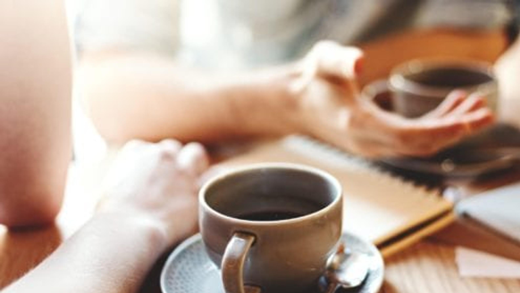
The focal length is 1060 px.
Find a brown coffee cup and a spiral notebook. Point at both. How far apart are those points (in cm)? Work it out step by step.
Brown coffee cup: at (270, 228), depth ≈ 67.6 cm
Spiral notebook: at (363, 192), depth ≈ 85.9 cm
Offset in the image plane ≈ 7.1 cm
Depth offset = 85.9 − 67.6 = 18.3 cm
Straight-line distance = √(offset in the image plane² + depth offset²) = √(7.1² + 18.3²) = 19.6 cm
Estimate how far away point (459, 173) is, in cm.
88.8
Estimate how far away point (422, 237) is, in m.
0.804
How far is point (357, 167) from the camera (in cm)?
91.1
